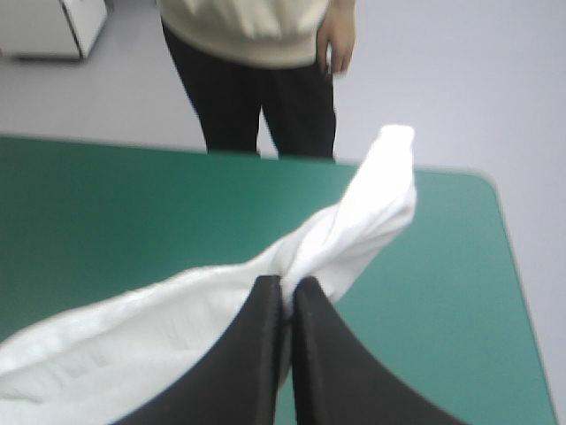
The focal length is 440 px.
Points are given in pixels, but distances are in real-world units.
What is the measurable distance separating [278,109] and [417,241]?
50.9 centimetres

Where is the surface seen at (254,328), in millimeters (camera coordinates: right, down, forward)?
(-6, 28, 89)

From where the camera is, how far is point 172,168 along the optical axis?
0.666m

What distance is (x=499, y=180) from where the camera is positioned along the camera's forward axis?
1665mm

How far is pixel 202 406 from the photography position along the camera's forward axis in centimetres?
6.3

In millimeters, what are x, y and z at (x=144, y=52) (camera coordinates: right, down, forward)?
(-693, -701, 2215)

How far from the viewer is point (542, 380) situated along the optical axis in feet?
1.552

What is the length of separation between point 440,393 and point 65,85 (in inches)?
82.17

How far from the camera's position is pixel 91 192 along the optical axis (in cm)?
63.3

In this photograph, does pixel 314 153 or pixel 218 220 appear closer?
pixel 218 220

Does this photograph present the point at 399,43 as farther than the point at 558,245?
Yes

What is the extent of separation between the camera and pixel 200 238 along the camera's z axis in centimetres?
58.4

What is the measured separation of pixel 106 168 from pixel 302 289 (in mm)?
620

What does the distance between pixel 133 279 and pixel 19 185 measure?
0.250 m

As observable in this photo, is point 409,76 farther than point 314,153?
Yes

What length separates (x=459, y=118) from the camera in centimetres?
188.1

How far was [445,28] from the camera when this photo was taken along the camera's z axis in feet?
7.800

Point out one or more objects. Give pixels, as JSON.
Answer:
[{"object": "T-shirt", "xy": [354, 222]}]
